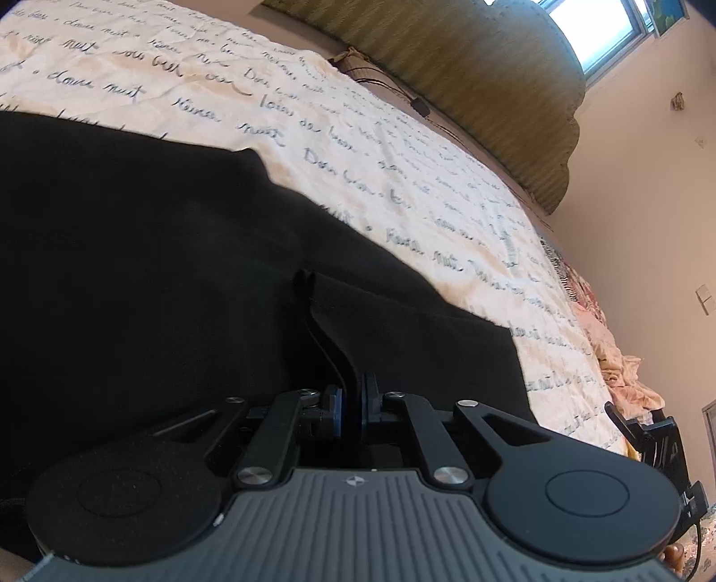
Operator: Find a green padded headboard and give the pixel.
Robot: (483, 81)
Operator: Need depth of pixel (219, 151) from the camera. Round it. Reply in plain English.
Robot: Looks like 18 cm.
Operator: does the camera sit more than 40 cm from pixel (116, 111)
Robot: No.
